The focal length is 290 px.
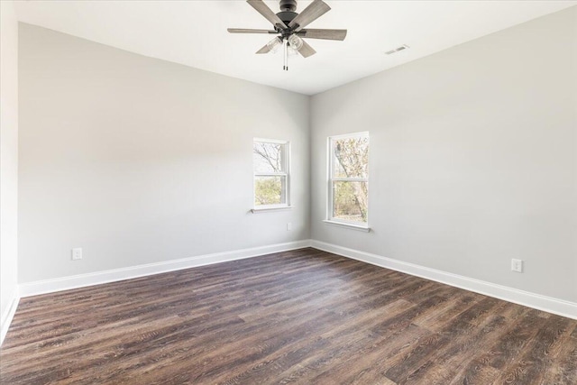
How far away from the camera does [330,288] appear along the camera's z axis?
3.34 m

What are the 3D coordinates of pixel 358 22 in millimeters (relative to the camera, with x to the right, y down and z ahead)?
(697, -1691, 2885)

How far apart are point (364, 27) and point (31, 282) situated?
4.37 m

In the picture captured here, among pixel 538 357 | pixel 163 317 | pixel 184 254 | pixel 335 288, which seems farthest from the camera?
pixel 184 254

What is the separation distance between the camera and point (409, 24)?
9.57ft

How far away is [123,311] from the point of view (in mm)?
2719

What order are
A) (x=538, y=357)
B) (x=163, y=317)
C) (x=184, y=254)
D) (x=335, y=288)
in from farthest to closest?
(x=184, y=254), (x=335, y=288), (x=163, y=317), (x=538, y=357)

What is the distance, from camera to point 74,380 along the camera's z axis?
176cm

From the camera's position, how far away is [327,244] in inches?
200

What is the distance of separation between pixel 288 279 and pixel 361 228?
4.91 feet

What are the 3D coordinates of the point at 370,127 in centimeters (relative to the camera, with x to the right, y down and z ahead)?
(122, -97, 433)

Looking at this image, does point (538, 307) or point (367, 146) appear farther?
point (367, 146)

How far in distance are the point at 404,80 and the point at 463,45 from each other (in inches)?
29.6

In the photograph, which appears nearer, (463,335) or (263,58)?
(463,335)

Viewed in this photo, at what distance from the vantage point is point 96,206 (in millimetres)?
3379

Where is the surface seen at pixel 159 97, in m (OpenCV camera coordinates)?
(-1.69, -1.24, 3.78)

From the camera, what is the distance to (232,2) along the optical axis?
2.57 metres

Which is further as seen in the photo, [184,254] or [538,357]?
[184,254]

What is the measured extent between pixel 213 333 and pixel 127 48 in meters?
3.35

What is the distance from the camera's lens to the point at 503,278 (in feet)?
9.95

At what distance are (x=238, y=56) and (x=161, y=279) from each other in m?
2.97

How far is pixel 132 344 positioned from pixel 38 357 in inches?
23.0

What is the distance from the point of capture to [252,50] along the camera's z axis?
354 centimetres
